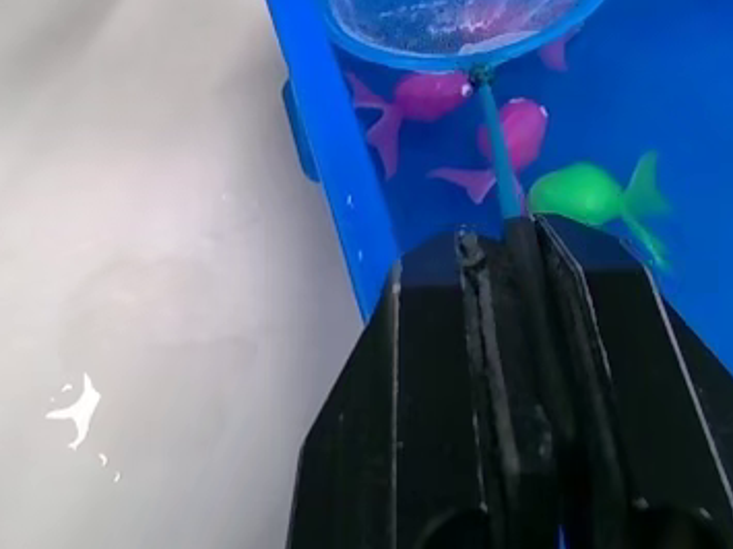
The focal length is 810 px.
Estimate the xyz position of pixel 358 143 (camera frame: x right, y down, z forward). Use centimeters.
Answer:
(-0.1, -2.7, 16.5)

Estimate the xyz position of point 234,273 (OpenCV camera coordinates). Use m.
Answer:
(-0.036, -0.001, 0.234)

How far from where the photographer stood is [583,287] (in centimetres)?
7.0

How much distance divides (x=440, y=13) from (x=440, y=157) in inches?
2.08

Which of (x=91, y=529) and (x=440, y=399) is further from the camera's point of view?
(x=91, y=529)

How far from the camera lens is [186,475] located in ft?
0.680

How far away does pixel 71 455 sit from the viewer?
0.697ft

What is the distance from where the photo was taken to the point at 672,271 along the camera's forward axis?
206 mm

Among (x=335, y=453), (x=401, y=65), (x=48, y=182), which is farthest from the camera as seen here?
(x=48, y=182)

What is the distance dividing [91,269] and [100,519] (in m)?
0.070

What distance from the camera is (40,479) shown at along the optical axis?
0.210 metres

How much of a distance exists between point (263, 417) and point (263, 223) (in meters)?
0.059

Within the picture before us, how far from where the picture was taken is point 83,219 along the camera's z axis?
0.813ft

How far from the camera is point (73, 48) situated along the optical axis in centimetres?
28.6

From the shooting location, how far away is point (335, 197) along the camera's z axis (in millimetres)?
157

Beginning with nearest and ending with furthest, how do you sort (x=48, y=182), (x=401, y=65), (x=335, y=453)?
1. (x=335, y=453)
2. (x=401, y=65)
3. (x=48, y=182)

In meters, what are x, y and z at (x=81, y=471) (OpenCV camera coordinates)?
(-0.068, 0.047, 0.210)

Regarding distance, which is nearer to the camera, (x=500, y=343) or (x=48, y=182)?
(x=500, y=343)

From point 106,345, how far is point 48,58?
11.7 centimetres

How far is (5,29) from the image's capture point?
293 millimetres

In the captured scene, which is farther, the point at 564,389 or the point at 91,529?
the point at 91,529
